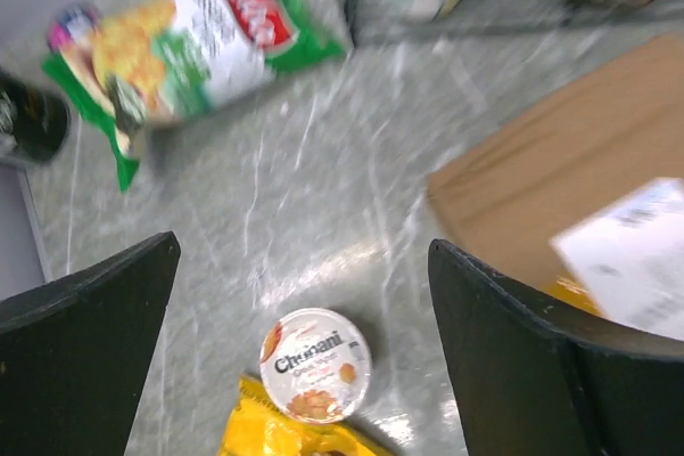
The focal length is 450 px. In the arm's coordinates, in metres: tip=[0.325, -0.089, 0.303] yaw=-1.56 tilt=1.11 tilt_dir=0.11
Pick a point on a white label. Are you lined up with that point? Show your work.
White label: at (624, 252)
Where the gripper would land if lowered vertically: (375, 277)
Error right in the picture ≈ 0.154 m
Error up in the picture ≈ 0.008 m
Picture right, in the arm's axes = (cos(yaw), sin(yaw)) = (cos(-1.56), sin(-1.56)) = (0.011, -1.000)
Picture up, in the arm's axes = (-sin(yaw), cos(yaw)) = (1.000, 0.011)
Move = error right × picture right + error up × picture up = 0.154 × (0.011, -1.000) + 0.008 × (1.000, 0.011) = (0.010, -0.154) m
Target = tip + move = (0.325, -0.089) + (0.010, -0.154) = (0.335, -0.243) m
Distance to move = √(0.010² + (-0.154)²) = 0.154 m
Lined up (within 0.02 m)? 0.154 ≥ 0.02, so no
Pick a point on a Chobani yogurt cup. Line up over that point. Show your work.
Chobani yogurt cup: at (315, 355)
Where the gripper would land if lowered vertically: (375, 277)
Error right in the picture ≈ -0.049 m
Error up in the picture ≈ -0.067 m
Picture right, in the arm's axes = (cos(yaw), sin(yaw)) = (cos(-1.56), sin(-1.56)) = (0.011, -1.000)
Picture up, in the arm's axes = (-sin(yaw), cos(yaw)) = (1.000, 0.011)
Move = error right × picture right + error up × picture up = -0.049 × (0.011, -1.000) + (-0.067) × (1.000, 0.011) = (-0.068, 0.048) m
Target = tip + move = (0.325, -0.089) + (-0.068, 0.048) = (0.257, -0.041) m
Distance to move = √((-0.068)² + 0.048²) = 0.083 m
Already lined up (within 0.02 m)? 0.083 ≥ 0.02, so no
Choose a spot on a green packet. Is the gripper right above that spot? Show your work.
Green packet: at (184, 54)
Where the gripper would land if lowered vertically: (375, 277)
Error right in the picture ≈ -0.163 m
Error up in the picture ≈ 0.199 m
Picture right, in the arm's axes = (cos(yaw), sin(yaw)) = (cos(-1.56), sin(-1.56)) = (0.011, -1.000)
Picture up, in the arm's axes = (-sin(yaw), cos(yaw)) = (1.000, 0.011)
Move = error right × picture right + error up × picture up = -0.163 × (0.011, -1.000) + 0.199 × (1.000, 0.011) = (0.197, 0.165) m
Target = tip + move = (0.325, -0.089) + (0.197, 0.165) = (0.522, 0.076) m
Distance to move = √(0.197² + 0.165²) = 0.257 m
Lined up (within 0.02 m)? 0.257 ≥ 0.02, so no
